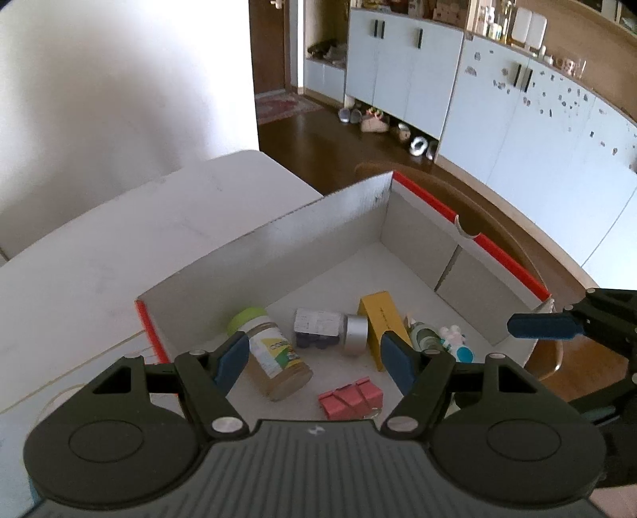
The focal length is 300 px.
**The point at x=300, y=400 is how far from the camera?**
I'd estimate 258 mm.

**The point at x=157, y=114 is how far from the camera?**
I'd estimate 896 mm.

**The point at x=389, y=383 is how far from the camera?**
I'd estimate 270 mm.

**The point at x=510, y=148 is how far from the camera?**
I'd estimate 1347 mm.

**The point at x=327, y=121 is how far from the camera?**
I'd estimate 2274 mm.

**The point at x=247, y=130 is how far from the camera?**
I'd estimate 1195 mm.

